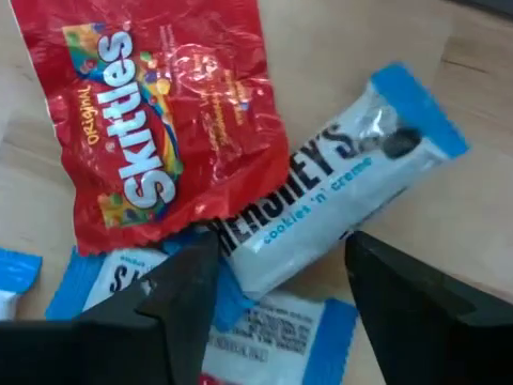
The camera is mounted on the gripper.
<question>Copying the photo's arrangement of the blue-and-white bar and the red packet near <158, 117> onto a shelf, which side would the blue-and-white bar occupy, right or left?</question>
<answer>Right</answer>
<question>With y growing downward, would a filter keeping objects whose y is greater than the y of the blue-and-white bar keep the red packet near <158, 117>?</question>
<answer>No</answer>
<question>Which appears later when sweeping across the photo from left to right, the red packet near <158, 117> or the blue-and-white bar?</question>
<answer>The blue-and-white bar</answer>
